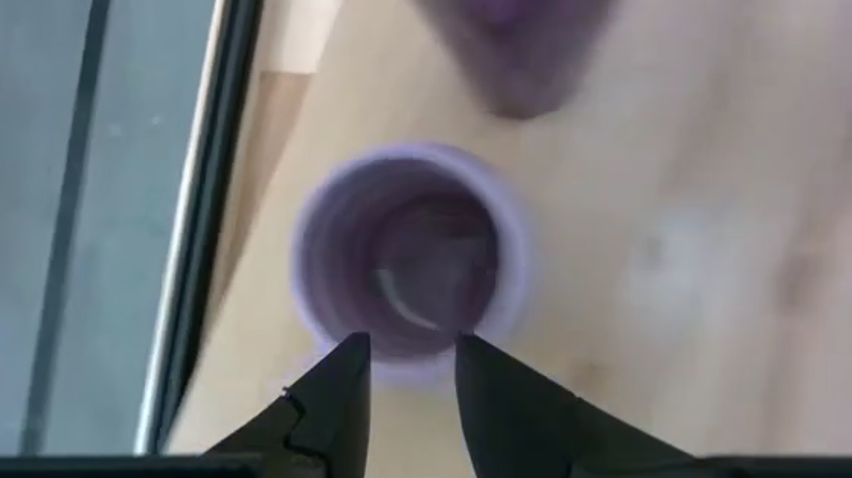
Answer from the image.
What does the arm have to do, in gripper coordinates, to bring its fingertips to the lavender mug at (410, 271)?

0.013m to the right, then 0.039m down, then 0.158m forward

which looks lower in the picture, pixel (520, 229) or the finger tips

The finger tips

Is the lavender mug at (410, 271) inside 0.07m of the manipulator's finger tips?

No

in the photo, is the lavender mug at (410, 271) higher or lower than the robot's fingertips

Higher

